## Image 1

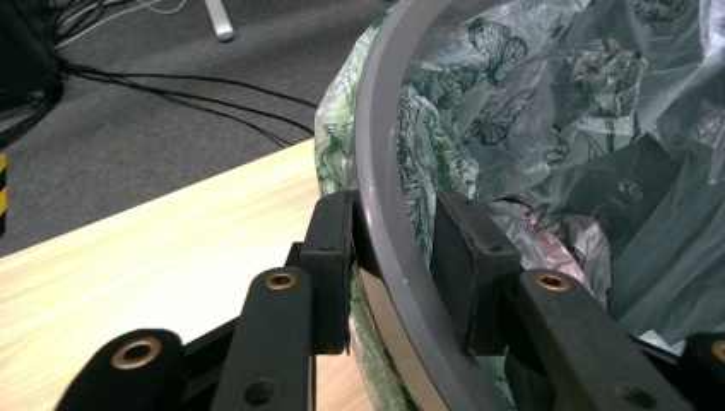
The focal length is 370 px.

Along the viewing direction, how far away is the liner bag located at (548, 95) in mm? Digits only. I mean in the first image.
212

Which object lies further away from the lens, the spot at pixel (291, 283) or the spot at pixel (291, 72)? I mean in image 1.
spot at pixel (291, 72)

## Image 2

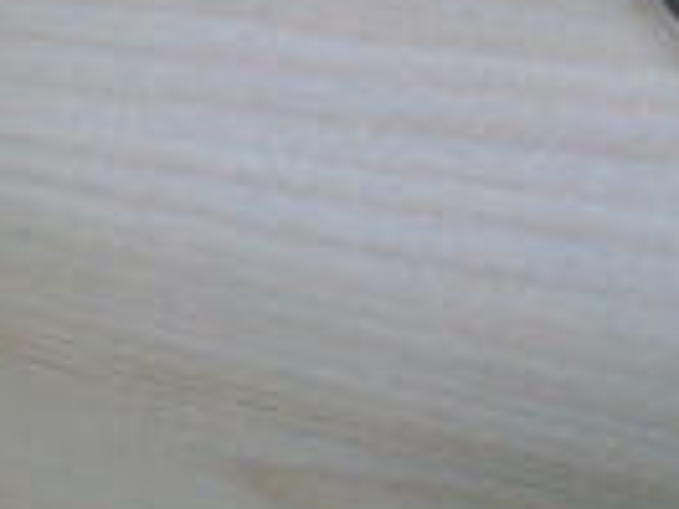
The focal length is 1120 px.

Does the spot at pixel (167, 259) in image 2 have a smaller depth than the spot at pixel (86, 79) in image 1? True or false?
True.

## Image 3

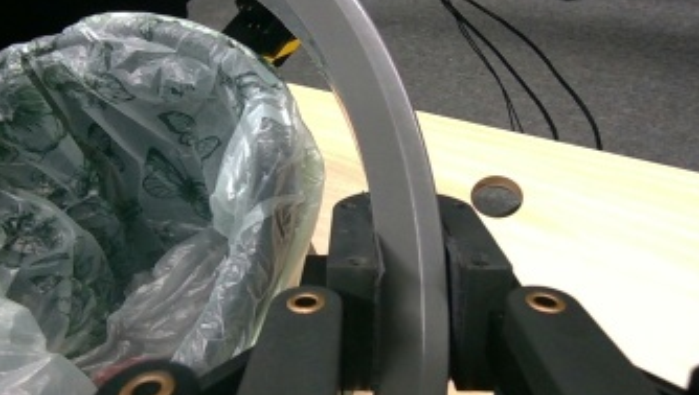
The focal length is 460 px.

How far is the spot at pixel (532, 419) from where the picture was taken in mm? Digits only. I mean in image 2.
182

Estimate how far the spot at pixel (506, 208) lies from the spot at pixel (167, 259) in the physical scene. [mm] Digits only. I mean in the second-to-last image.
62

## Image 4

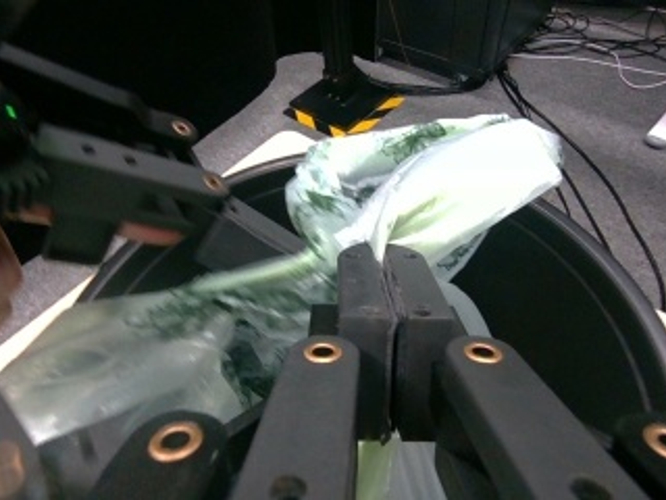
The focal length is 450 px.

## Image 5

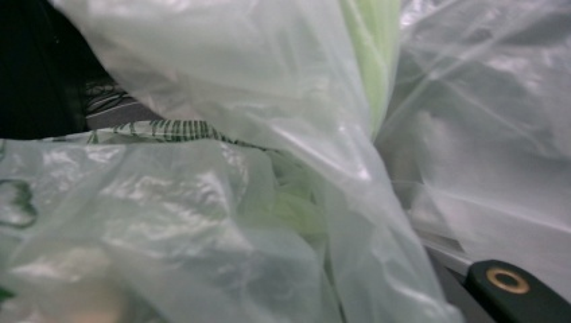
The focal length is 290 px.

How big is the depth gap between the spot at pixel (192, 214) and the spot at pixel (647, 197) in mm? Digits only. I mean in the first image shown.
173

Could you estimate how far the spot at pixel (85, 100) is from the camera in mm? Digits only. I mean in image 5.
1754

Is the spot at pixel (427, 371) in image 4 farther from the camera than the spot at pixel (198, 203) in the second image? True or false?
False.

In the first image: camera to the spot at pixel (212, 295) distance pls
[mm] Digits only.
365

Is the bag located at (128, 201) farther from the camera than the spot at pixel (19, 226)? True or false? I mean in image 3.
True.

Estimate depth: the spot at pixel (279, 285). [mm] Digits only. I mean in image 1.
69

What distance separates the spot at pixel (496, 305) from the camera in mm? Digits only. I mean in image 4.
236

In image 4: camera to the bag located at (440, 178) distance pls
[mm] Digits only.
142

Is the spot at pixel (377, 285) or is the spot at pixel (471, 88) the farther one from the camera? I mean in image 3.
spot at pixel (471, 88)

